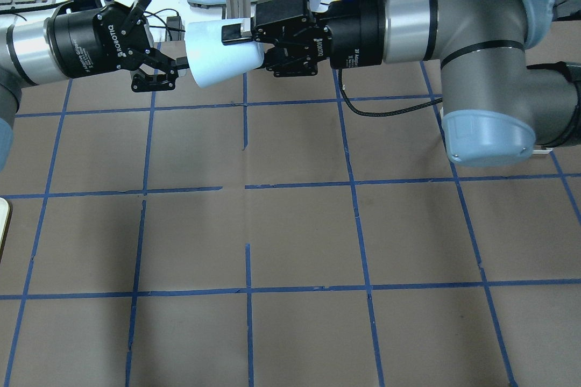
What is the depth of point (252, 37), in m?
0.433
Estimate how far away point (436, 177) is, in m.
0.866
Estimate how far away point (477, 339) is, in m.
0.728
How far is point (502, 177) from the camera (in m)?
0.862
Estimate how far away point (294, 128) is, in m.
0.947
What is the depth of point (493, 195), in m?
0.843
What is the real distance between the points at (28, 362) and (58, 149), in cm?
49.8
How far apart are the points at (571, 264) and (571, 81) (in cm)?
62.2
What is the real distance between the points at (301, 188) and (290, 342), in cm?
33.8
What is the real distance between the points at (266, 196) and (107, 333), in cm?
44.4
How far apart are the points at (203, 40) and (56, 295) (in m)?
0.639
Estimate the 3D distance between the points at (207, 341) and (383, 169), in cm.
55.5
